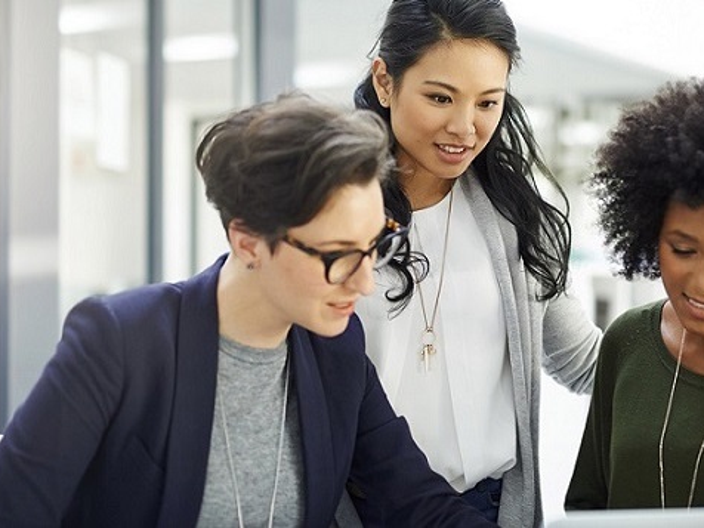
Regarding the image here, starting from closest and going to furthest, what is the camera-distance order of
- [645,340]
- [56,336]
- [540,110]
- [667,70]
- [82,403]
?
[82,403] → [645,340] → [56,336] → [667,70] → [540,110]

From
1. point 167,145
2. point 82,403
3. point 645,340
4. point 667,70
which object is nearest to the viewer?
point 82,403

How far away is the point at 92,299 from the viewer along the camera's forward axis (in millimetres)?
1703

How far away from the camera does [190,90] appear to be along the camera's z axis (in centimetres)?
521

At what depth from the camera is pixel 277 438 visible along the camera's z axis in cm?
180

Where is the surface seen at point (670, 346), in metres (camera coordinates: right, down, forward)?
(0.46, 0.12, 1.88)

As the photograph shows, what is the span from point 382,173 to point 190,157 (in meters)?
3.62

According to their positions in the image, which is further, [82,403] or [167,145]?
[167,145]

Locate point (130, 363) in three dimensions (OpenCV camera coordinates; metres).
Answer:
(-0.28, 0.13, 1.67)

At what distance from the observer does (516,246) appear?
218cm

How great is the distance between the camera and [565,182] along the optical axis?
11.8m

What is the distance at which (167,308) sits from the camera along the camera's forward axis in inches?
68.2

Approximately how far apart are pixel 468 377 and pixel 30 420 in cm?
76

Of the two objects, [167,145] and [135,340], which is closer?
[135,340]

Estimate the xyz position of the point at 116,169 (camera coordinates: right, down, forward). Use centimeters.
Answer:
(-87, -35, 489)

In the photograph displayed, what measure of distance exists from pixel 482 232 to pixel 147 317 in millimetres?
692

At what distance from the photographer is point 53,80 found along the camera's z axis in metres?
4.25

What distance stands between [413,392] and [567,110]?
9.57 meters

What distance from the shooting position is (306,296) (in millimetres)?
1648

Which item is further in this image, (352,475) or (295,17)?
(295,17)

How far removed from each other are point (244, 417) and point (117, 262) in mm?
3225

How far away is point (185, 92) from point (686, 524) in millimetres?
4179

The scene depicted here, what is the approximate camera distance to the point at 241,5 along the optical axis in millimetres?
5342
